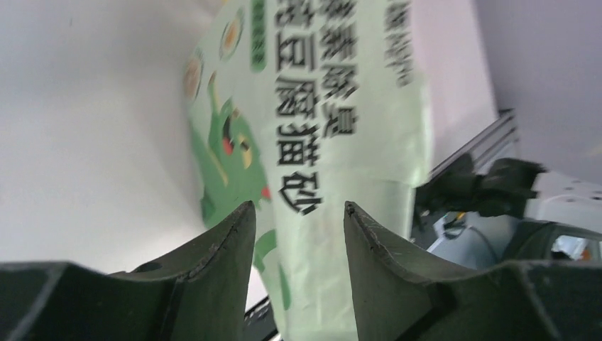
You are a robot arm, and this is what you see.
from the fingertips, is the light green printed bag at (304, 84) under 5 cm away
True or false?
False
